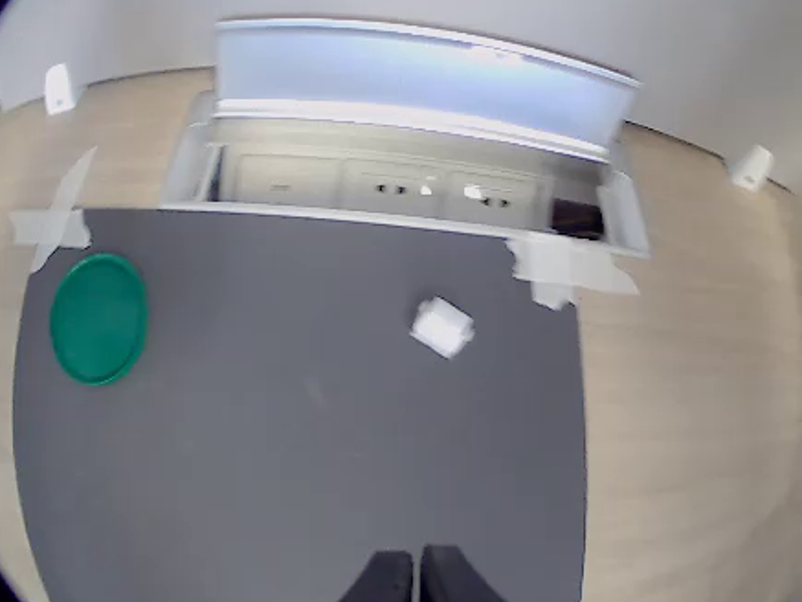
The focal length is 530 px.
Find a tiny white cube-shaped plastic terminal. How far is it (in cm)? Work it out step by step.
Position in the image: (441, 325)
Edges: (419, 312), (465, 343)
Apparent size = sqrt((465 - 419)^2 + (343 - 312)^2) = 55 px
Real size ≈ 3.0 cm
Distance from the camera = focal length * real size / apparent size = 530 * 3.0 / 55 = 28.9 cm
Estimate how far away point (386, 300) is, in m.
0.299
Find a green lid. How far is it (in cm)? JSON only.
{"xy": [100, 316], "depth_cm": 25.0}
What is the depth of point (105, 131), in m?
0.305
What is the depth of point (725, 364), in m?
0.337
